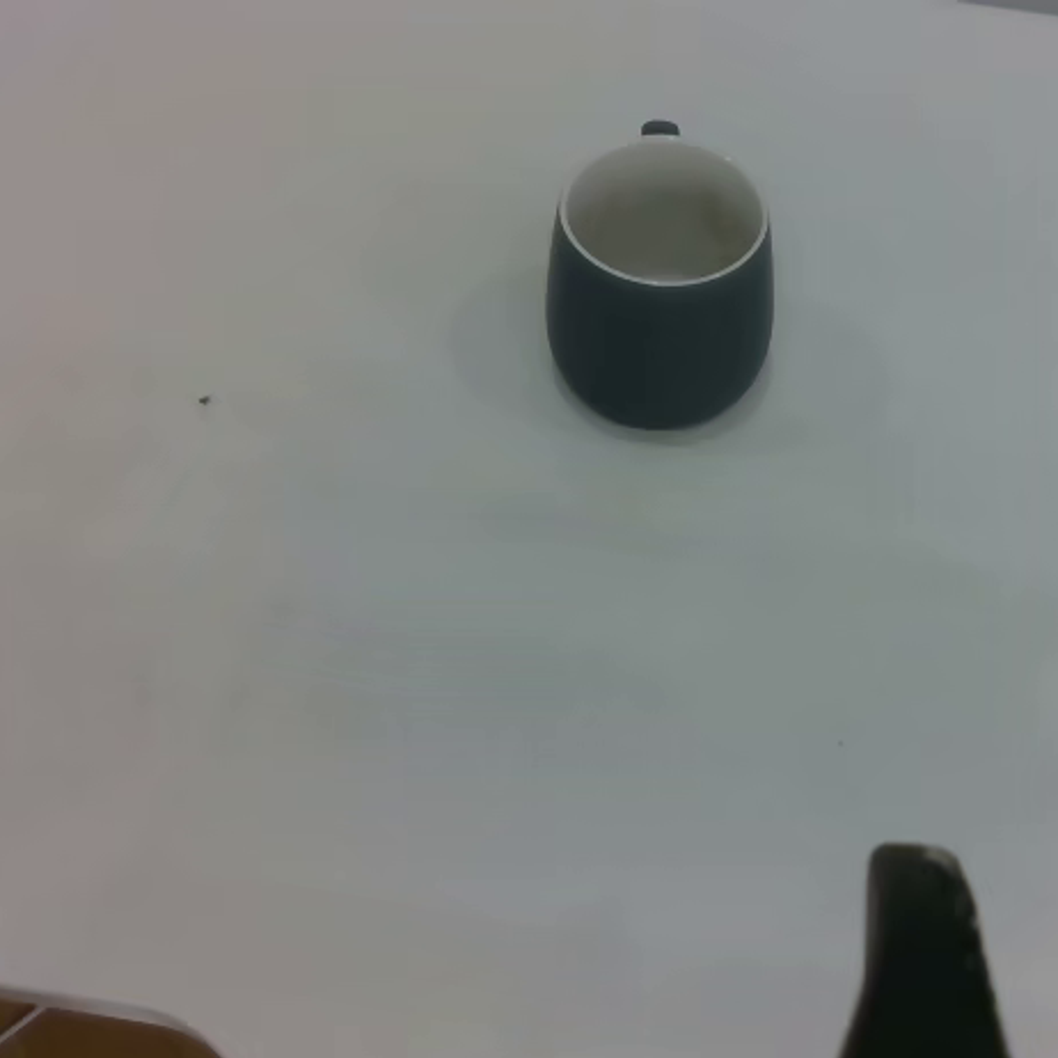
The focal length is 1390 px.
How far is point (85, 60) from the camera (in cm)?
68.4
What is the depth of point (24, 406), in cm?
57.4
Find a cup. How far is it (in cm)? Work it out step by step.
Location: (662, 230)
Opposite edges: (551, 268), (770, 283)
Span in the image = √((770 − 551)² + (283 − 268)²) = 220 px
True span ≈ 8.7 cm
Depth = focal length × true span / span in the image = 1390 × 8.7 / 220 = 55.0 cm
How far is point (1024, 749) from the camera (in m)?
0.51
